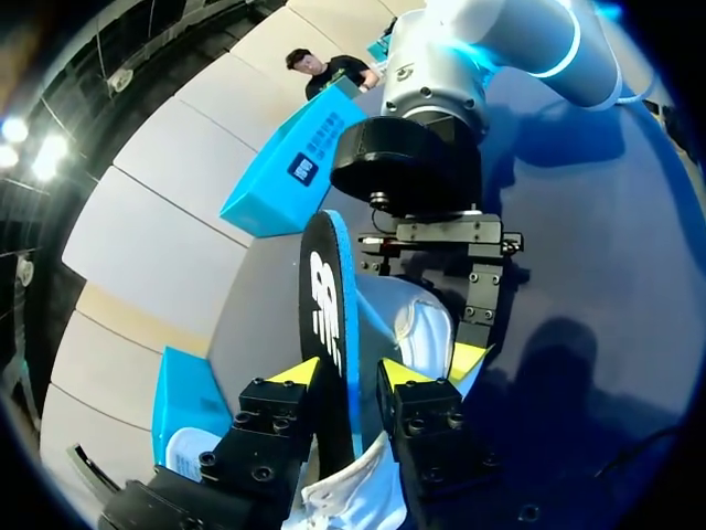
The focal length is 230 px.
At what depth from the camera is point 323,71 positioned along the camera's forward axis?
134.2 cm

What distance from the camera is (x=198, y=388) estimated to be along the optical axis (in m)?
0.383

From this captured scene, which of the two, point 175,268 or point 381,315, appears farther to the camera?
point 175,268

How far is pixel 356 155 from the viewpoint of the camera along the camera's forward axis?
101 millimetres

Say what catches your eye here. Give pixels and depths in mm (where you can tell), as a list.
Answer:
- insole [329,299]
- shoe [424,325]: 112 mm

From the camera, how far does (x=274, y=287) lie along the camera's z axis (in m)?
0.437

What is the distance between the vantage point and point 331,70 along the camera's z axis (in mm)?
1341

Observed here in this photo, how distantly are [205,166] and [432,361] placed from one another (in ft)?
6.688

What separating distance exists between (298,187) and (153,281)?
1.622m

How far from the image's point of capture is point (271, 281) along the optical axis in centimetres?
45.8

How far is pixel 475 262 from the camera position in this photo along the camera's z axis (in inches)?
5.01

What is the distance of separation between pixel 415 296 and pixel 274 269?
40.3cm

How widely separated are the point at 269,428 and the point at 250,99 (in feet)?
8.228

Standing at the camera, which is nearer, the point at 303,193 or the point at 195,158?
the point at 303,193

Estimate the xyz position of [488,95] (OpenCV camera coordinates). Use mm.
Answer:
(238, -304, 267)

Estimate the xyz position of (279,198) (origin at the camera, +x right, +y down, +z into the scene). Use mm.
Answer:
(-130, -131, 396)

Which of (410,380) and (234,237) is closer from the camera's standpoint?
(410,380)

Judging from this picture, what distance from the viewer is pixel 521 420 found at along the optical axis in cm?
10.8
